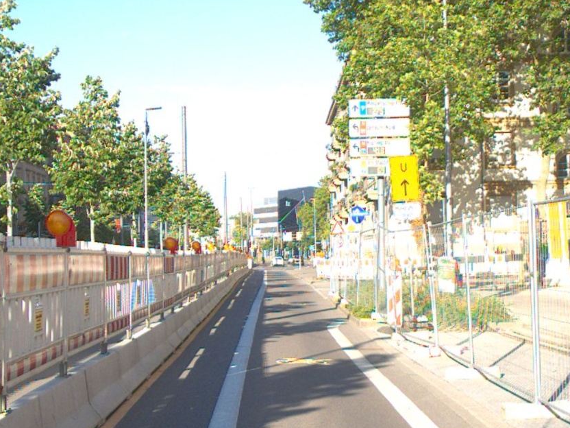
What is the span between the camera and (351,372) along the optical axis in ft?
51.0

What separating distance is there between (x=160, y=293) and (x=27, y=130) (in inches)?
191

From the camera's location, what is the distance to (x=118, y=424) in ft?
34.2

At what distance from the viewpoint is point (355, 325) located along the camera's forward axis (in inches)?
1049

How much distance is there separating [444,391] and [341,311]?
18687mm

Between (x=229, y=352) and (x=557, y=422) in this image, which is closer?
(x=557, y=422)

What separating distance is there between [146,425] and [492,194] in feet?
164

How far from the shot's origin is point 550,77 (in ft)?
165

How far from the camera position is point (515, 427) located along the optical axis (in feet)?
33.6

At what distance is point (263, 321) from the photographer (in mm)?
28251

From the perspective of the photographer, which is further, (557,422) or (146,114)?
(146,114)

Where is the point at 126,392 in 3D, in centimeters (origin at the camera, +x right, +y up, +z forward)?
(-169, -181, 1172)

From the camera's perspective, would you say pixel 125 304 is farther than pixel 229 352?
No

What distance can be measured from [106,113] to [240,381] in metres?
17.2

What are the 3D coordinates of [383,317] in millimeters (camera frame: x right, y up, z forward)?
(2181, -2177, 24265)

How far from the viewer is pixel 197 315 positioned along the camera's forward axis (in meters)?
25.8

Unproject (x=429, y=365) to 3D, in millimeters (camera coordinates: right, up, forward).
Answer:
(2174, -2169, 16564)

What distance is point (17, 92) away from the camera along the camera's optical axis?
20197 millimetres

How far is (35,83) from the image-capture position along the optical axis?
2020 centimetres

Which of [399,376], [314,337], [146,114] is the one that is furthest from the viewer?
[146,114]

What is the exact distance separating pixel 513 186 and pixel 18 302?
53265mm

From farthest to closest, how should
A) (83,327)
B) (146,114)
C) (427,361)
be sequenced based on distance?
(146,114), (427,361), (83,327)

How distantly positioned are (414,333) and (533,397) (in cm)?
1179
